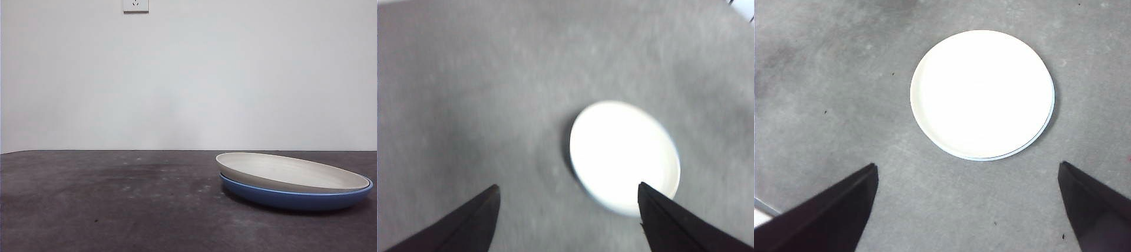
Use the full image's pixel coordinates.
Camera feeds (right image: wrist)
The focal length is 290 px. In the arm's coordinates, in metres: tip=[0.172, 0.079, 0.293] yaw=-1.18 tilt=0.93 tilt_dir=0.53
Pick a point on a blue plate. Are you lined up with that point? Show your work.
Blue plate: pixel (1049, 120)
Going straight down, the gripper lands at: (1008, 243)
Offset right in the picture ≈ 0.068 m
Offset up in the picture ≈ 0.158 m
Picture right, in the arm's axes = (cos(yaw), sin(yaw)) = (cos(-1.18), sin(-1.18)) = (0.381, -0.925)
Picture up, in the arm's axes = (-sin(yaw), cos(yaw)) = (0.925, 0.381)
Move = offset right × picture right + offset up × picture up = 0.068 × (0.381, -0.925) + 0.158 × (0.925, 0.381) = (0.172, -0.003) m
New position = tip + move = (0.172, 0.079) + (0.172, -0.003) = (0.344, 0.076) m
Distance to move = √(0.172² + (-0.003)²) = 0.172 m
Lined up (within 0.02 m)? 0.172 ≥ 0.02, so no
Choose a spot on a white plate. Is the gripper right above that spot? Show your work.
White plate: pixel (982, 93)
Going straight down, the gripper lands at: (1008, 243)
Offset right in the picture ≈ -0.026 m
Offset up in the picture ≈ 0.205 m
Picture right, in the arm's axes = (cos(yaw), sin(yaw)) = (cos(-1.18), sin(-1.18)) = (0.381, -0.925)
Picture up, in the arm's axes = (-sin(yaw), cos(yaw)) = (0.925, 0.381)
Move = offset right × picture right + offset up × picture up = -0.026 × (0.381, -0.925) + 0.205 × (0.925, 0.381) = (0.180, 0.102) m
New position = tip + move = (0.172, 0.079) + (0.180, 0.102) = (0.352, 0.181) m
Distance to move = √(0.180² + 0.102²) = 0.207 m
Lined up (within 0.02 m)? 0.207 ≥ 0.02, so no
